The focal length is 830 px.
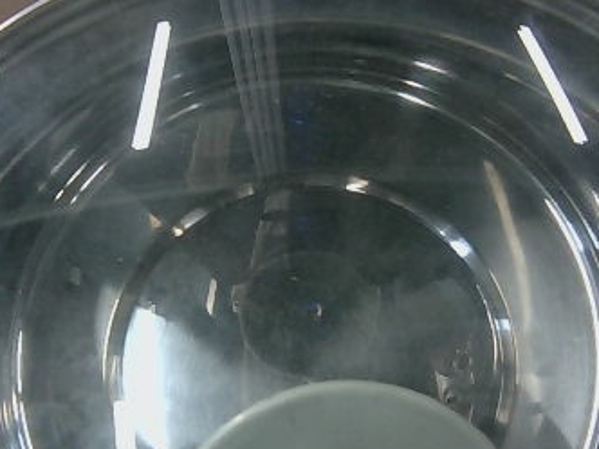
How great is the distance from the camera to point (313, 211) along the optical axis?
0.832 feet

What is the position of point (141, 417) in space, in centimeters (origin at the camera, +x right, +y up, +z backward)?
(-4.9, -6.0, -25.9)

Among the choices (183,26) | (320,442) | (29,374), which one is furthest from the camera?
(29,374)

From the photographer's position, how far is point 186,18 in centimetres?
18.4

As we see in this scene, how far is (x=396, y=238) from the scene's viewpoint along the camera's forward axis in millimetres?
255

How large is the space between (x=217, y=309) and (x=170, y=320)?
15mm

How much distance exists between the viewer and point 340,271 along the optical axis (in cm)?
25.7

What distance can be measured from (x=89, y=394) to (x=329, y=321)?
3.01 inches

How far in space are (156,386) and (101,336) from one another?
0.081 feet

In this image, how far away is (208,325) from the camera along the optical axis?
0.849 ft

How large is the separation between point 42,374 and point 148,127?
0.269 ft

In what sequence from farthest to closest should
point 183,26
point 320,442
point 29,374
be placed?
point 29,374 > point 183,26 > point 320,442

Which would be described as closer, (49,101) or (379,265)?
(49,101)

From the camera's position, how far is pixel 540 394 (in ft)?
0.831

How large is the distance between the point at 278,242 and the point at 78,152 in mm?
70

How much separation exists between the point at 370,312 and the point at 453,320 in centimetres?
2.6

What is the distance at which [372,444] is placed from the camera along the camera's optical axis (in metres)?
0.144

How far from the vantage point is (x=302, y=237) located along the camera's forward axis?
0.836ft

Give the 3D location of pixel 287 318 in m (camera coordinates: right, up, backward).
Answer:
(-0.004, -0.029, -0.259)

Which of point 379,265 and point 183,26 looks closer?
point 183,26

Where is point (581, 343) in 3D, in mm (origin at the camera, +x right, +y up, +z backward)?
(82, -35, -243)

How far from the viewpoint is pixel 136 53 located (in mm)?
189
